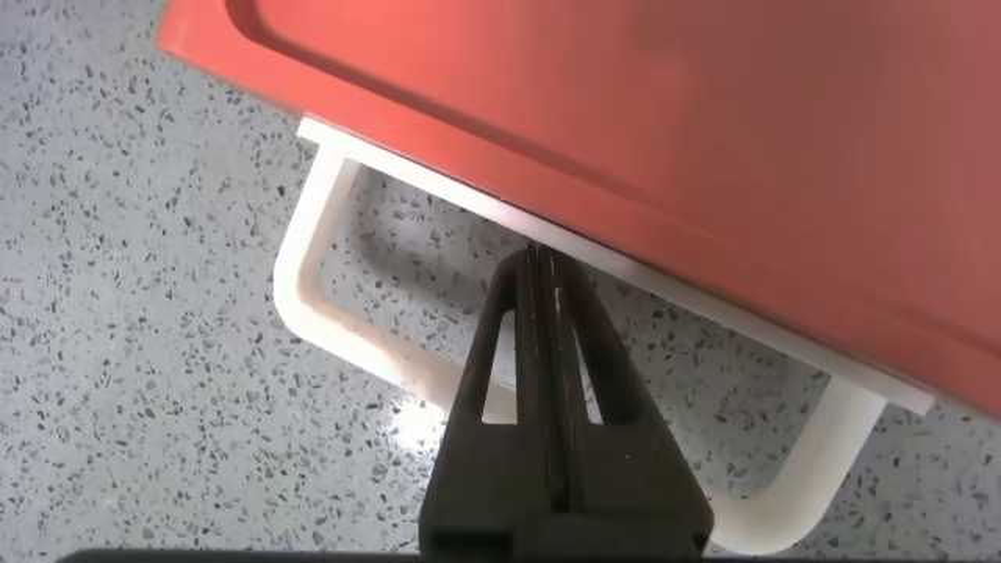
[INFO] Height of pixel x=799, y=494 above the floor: 45 millimetres
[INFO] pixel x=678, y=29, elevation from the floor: 77 millimetres
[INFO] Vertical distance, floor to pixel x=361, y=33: 78 millimetres
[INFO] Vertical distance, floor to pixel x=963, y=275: 78 millimetres
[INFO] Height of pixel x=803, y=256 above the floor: 78 millimetres
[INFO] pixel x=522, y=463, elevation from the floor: 99 millimetres
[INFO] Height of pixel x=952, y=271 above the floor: 78 millimetres
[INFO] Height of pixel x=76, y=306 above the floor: 0 millimetres
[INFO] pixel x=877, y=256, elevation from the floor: 78 millimetres
